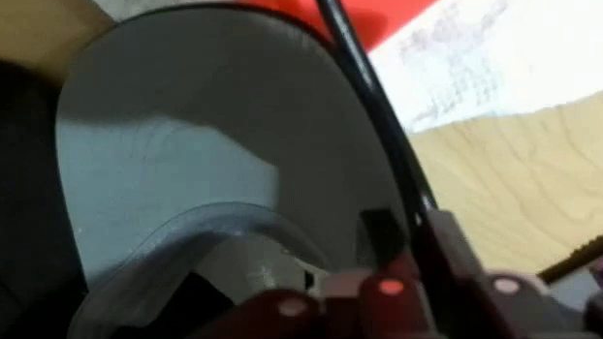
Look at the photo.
Prompt: Camera distance of the spot at pixel <264, 338>, in millimeters? Just the number.
Response: 111

Prompt: How far back from the lens is the spot at pixel <381, 28>, in millimeters? Just the number.
Response: 223

Prompt: The spot at pixel <399, 1> and the spot at pixel <67, 160>: which one is nearer to the camera?
Response: spot at pixel <399, 1>

Prompt: depth of the spot at pixel <61, 260>
In millimeters, please. Just the number.
Response: 288

Prompt: Along the viewing direction, how far away is the spot at pixel <539, 213>, in millimeters? Just the number.
Response: 314

Prompt: Camera distance of the spot at pixel <501, 122>, in millimeters? Just the number.
Response: 279

